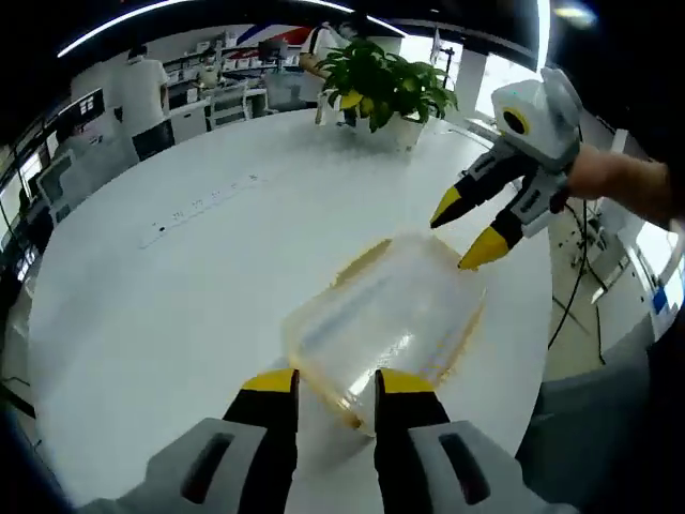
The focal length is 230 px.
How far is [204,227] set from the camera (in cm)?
31.0

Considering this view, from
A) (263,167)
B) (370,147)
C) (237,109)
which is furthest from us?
(237,109)

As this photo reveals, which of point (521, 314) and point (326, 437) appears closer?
point (326, 437)

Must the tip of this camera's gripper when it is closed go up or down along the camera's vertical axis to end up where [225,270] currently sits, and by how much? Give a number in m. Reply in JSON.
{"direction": "up", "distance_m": 0.043}

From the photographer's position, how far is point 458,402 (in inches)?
6.81

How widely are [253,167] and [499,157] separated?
0.468 m

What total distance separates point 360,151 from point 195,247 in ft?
1.538

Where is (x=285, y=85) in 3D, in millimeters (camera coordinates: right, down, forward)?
(-559, -1849, 1748)

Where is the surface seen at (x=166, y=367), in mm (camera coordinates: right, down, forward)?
(-182, 109, 168)

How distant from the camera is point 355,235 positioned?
320mm

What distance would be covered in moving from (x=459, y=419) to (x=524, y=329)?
17.0 centimetres

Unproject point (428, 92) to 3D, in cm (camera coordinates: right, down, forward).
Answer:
(21.8, -42.0, 40.4)

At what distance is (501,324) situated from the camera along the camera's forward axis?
0.234 meters

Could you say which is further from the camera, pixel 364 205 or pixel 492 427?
pixel 364 205

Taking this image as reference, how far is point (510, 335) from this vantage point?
0.733 ft

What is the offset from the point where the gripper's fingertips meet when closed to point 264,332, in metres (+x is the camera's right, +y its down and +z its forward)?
(-0.073, 0.018, 0.089)

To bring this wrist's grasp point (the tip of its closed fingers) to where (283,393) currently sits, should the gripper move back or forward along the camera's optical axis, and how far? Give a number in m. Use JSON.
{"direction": "back", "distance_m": 0.041}

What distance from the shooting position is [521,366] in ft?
0.632

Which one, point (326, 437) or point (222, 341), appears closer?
point (326, 437)

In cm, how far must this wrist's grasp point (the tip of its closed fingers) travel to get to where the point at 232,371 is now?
12.6

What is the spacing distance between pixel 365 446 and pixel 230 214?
36.1 centimetres

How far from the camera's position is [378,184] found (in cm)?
43.0

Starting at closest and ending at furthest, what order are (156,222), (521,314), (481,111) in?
1. (521,314)
2. (156,222)
3. (481,111)

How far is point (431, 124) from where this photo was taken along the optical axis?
104.3 centimetres

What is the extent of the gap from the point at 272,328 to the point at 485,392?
0.787ft

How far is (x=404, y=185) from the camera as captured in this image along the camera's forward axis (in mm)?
439

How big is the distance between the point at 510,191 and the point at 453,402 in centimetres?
68.8
